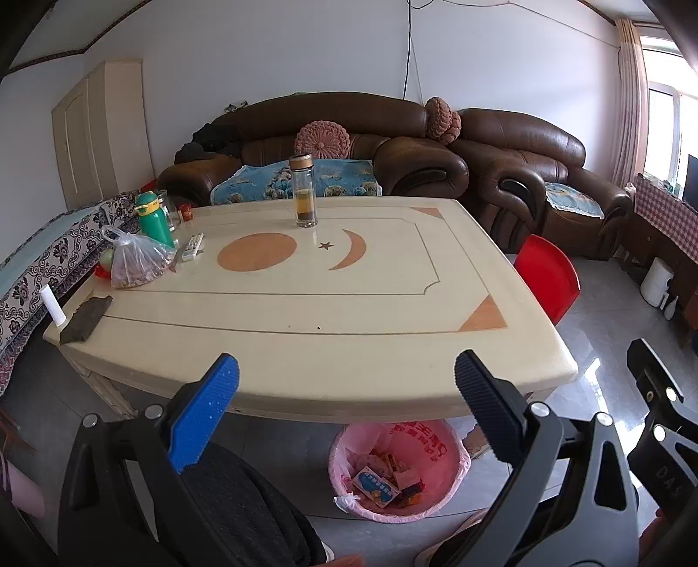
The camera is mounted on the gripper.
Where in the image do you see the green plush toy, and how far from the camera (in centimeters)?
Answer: There isn't a green plush toy in this view.
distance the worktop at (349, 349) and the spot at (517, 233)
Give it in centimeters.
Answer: 150.7 centimetres
